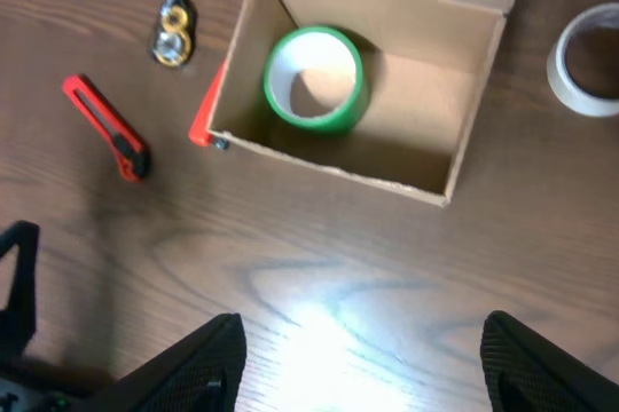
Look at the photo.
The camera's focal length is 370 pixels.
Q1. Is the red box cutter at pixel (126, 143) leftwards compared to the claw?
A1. Yep

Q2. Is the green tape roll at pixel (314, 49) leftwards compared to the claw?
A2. Yep

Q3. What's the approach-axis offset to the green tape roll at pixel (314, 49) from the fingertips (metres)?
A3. 0.302 m

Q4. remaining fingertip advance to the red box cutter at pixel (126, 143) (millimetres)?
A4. 311 mm

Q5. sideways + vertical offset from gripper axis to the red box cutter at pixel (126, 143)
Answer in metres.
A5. Left by 0.252 m, down by 0.033 m

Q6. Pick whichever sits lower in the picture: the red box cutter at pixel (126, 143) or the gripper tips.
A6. The gripper tips

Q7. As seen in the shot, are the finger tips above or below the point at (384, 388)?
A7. Above

